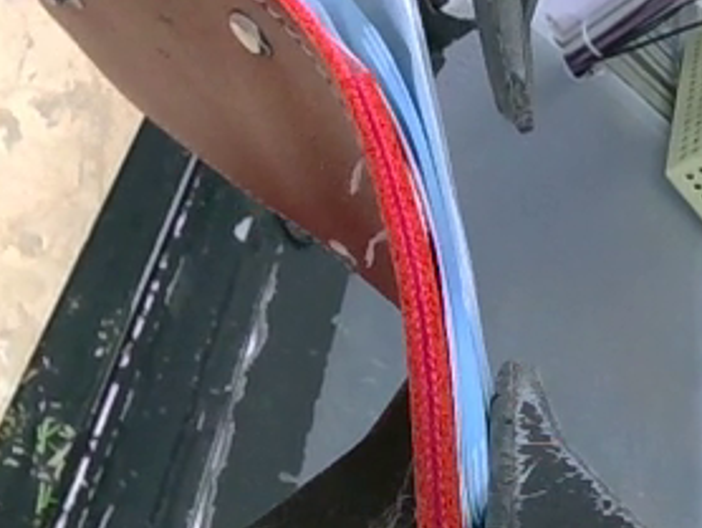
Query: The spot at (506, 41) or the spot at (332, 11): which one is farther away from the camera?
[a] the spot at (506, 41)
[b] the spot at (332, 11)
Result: a
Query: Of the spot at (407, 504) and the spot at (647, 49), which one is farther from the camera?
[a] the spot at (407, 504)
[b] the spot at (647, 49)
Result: b
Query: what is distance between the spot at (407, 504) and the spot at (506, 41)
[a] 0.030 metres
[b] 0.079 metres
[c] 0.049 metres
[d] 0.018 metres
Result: b
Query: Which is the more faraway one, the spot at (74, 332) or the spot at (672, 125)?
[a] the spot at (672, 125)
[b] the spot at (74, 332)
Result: a
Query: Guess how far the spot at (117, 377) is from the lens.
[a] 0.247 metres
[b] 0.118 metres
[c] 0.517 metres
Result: c
